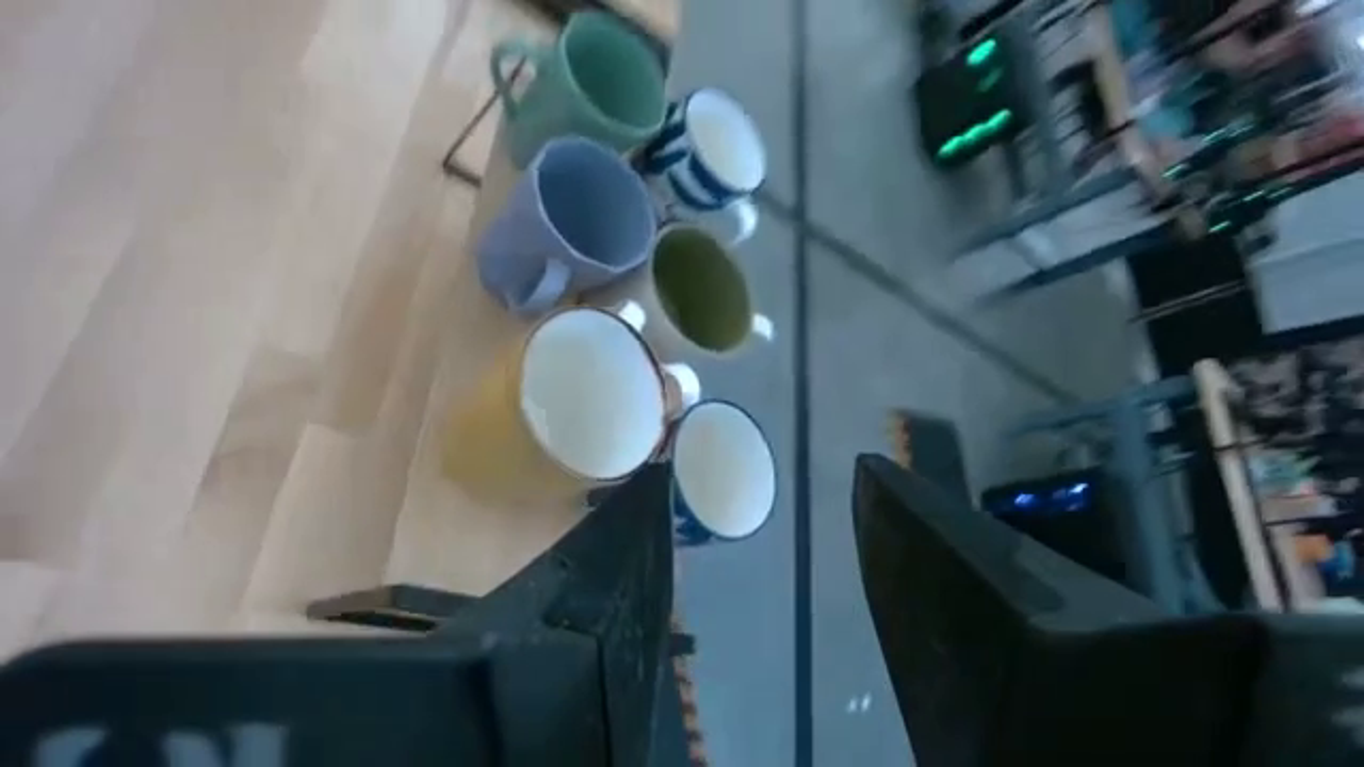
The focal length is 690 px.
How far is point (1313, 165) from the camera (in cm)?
277.0
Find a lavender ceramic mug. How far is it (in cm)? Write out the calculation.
Location: (589, 192)
Opposite edges: (519, 312), (621, 160)
Size in the image = √((621 − 519)² + (312 − 160)²) = 183 px
Physical size ≈ 11.7 cm
Distance = focal length × physical size / size in the image = 690 × 11.7 / 183 = 44.1 cm
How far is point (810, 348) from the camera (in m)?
2.348
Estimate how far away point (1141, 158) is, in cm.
277.6
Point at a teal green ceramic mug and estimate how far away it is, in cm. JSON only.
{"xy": [623, 77], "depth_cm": 49.7}
